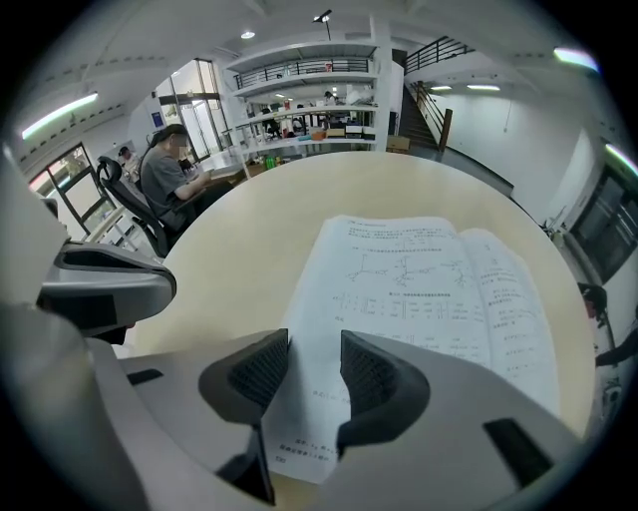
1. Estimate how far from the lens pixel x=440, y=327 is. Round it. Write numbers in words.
Ten centimetres
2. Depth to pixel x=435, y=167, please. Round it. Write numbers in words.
Thirty-eight centimetres
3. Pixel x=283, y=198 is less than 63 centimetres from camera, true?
Yep
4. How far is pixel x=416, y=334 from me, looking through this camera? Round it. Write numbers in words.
Ten centimetres
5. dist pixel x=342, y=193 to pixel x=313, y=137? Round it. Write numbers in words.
Two hundred six centimetres
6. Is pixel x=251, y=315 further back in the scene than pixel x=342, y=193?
Nope
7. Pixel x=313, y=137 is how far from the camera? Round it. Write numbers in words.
One hundred sixty-seven centimetres
